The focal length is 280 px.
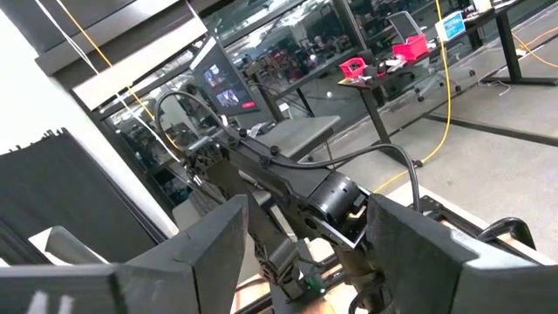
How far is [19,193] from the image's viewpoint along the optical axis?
7.935 ft

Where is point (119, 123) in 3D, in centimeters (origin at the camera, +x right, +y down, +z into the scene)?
(-201.9, -40.9, 341.4)

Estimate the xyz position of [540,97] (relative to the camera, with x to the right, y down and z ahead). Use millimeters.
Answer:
(2084, -487, 2282)

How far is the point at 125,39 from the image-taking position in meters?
3.03

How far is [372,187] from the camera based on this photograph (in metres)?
2.38

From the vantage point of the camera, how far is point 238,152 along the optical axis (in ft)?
1.31

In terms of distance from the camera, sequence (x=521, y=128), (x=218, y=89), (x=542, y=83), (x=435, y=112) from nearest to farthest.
(x=218, y=89), (x=521, y=128), (x=542, y=83), (x=435, y=112)

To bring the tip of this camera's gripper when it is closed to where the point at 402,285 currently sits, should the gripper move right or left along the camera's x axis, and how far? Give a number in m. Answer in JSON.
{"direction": "right", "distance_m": 0.023}

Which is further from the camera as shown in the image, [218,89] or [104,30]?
[104,30]

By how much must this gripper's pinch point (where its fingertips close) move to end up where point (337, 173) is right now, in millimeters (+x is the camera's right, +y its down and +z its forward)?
(53, 1, 232)

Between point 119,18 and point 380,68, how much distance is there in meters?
2.65

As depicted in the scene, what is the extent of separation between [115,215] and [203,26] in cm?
227.8

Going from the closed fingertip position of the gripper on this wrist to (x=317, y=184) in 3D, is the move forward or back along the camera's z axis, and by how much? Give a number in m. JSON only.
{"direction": "forward", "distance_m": 0.228}

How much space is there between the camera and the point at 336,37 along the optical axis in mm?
3610

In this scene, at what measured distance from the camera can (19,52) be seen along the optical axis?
2.86 meters

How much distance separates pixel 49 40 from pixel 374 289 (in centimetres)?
388.2

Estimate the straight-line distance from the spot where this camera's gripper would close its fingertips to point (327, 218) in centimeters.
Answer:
22.0

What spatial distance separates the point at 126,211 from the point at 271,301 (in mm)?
3007

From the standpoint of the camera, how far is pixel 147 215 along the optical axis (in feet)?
10.88

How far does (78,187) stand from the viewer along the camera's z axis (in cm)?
281.4

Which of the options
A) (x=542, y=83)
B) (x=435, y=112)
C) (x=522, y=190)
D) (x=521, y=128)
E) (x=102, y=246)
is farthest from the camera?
(x=435, y=112)

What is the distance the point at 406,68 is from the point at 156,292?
2400mm

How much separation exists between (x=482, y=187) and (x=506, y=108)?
1.07m

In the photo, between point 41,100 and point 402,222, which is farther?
point 41,100

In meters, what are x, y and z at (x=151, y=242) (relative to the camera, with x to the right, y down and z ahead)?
(-1.505, 0.959, 3.165)

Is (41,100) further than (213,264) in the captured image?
Yes

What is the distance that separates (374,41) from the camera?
347.0 centimetres
